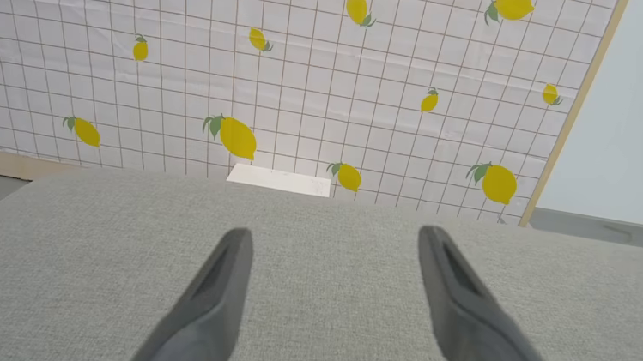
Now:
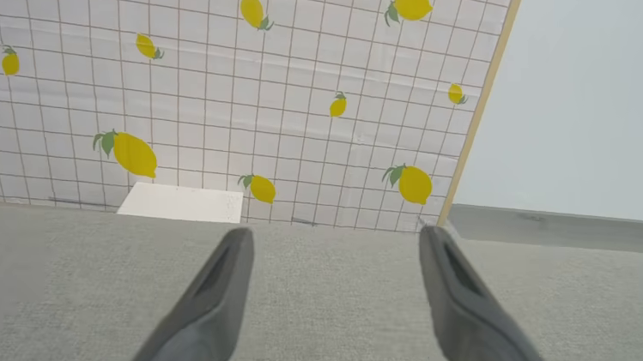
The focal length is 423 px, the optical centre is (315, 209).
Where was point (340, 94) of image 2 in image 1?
[433, 90]
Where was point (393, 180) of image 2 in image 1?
[477, 177]
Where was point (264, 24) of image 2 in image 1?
[367, 21]
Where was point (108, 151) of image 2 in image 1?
[215, 133]
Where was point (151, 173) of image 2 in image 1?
[250, 156]
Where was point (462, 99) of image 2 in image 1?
[556, 101]
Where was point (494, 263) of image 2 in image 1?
[588, 254]
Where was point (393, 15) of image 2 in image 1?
[493, 15]
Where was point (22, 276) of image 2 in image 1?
[184, 223]
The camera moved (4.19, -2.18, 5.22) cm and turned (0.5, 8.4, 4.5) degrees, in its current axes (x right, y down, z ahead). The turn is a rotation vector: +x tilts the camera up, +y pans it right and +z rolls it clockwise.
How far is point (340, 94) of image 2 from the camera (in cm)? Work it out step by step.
Same point in image 1: (433, 90)
Lens distortion: small
Corrected for the turn = (433, 90) rotated by (-0.5, -8.4, -4.5) degrees = (359, 91)
Parallax in x = 359 − 340 = 19 px
Pixels from centre = 359 − 315 = 44 px
Depth = (focal length × move right − pixels from centre × move ahead) ÷ parallax = (423 × 4.19 − 44 × 5.22) ÷ 19 = (1772.37 − 229.68) ÷ 19 = 1542.69 ÷ 19 = 81.2 cm
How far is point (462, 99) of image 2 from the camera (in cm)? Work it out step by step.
Same point in image 1: (556, 101)
Lens distortion: small
Corrected for the turn = (556, 101) rotated by (-0.5, -8.4, -4.5) degrees = (471, 97)
Parallax in x = 471 − 462 = 9 px, too small to triangulate
Depth ≈ 85.1 cm
